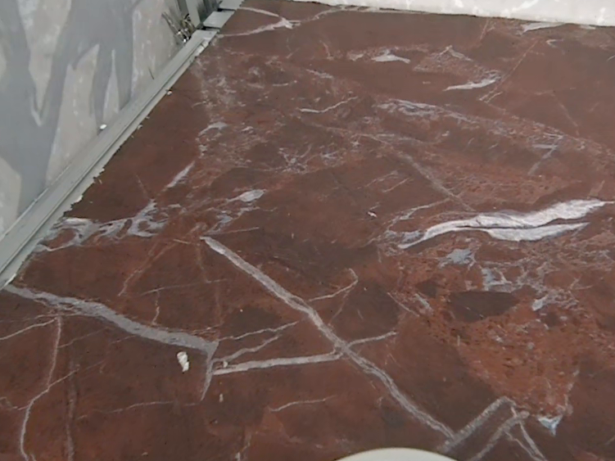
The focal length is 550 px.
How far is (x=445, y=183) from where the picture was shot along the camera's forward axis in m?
0.272

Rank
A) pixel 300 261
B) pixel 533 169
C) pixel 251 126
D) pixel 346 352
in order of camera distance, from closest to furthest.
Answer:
pixel 346 352, pixel 300 261, pixel 533 169, pixel 251 126

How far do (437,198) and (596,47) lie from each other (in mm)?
172

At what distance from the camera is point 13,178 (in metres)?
0.361

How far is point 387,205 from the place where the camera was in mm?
266

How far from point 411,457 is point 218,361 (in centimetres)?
8.2

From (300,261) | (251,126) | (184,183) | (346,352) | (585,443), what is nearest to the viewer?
(585,443)

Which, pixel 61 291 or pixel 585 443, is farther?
pixel 61 291

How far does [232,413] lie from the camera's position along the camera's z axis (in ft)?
0.670

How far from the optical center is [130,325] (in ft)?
0.776

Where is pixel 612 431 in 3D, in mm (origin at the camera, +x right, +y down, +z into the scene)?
(105, 65, 181)

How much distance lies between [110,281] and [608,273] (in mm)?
217

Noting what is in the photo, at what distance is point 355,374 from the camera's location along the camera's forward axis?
0.682 ft

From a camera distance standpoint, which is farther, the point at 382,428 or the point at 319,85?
the point at 319,85

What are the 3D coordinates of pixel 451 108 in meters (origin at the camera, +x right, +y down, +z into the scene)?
(0.084, -0.066, 0.314)

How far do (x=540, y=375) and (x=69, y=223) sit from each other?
0.227 metres

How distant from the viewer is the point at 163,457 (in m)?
0.196

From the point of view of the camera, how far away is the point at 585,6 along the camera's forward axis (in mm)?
391

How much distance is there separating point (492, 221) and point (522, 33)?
171 mm

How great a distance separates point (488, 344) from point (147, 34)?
372 mm

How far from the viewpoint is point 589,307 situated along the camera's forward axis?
215mm

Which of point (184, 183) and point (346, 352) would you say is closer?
point (346, 352)

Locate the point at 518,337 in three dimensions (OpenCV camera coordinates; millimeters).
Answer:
(83, 39, 210)
